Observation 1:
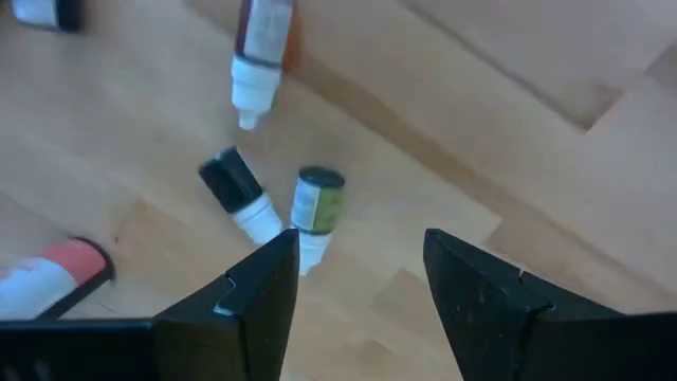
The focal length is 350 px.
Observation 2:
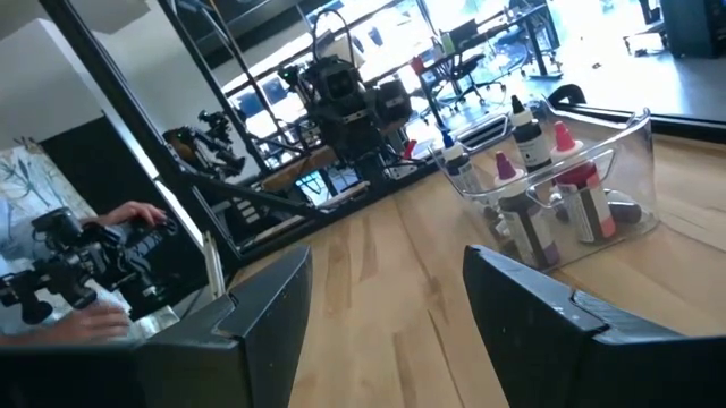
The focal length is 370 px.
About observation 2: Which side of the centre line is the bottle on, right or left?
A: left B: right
B
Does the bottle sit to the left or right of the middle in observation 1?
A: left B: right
A
